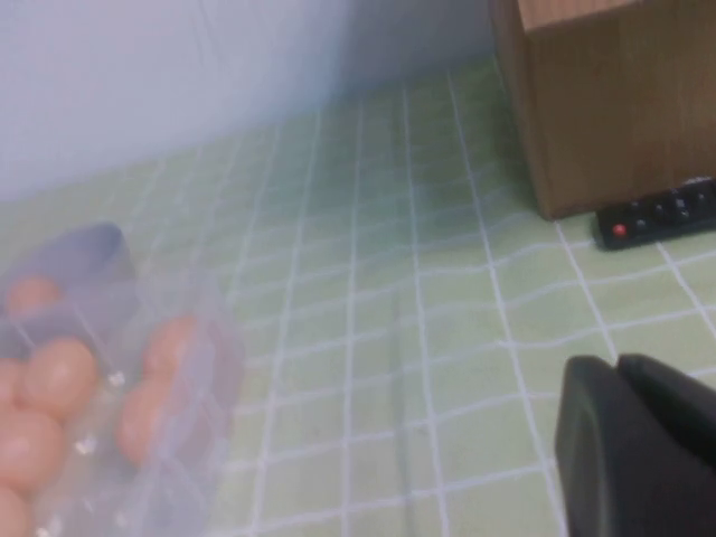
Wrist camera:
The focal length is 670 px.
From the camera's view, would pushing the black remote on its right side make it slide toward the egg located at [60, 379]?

yes

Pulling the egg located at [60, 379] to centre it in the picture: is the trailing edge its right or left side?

left

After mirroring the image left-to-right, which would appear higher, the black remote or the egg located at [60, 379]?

the black remote

